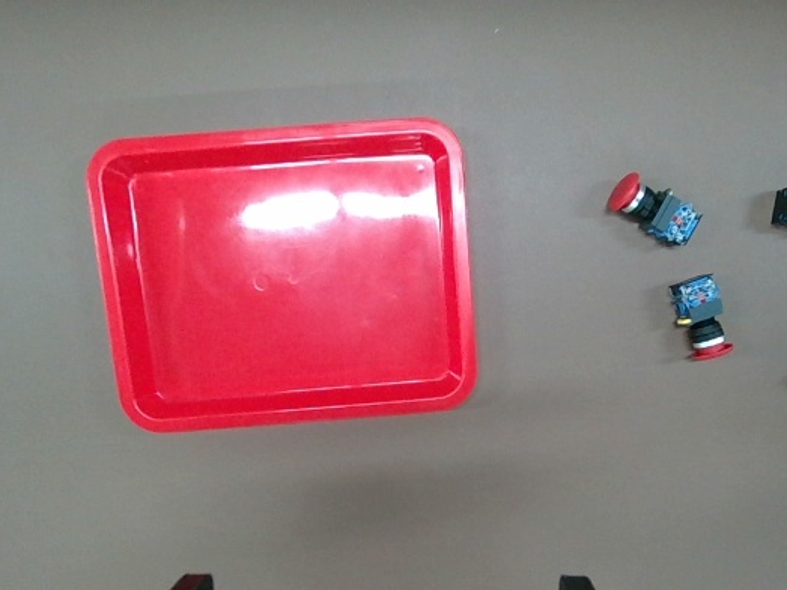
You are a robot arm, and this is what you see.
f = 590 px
Q1. For my lab report, what is the width of the red tray seen at <285, 271>, in cm? Return JSON.
A1. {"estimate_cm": 33.1}

Q2. What's the camera depth reading for the red tray seen at <285, 271>, in cm? Return JSON.
A2. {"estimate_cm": 55.1}

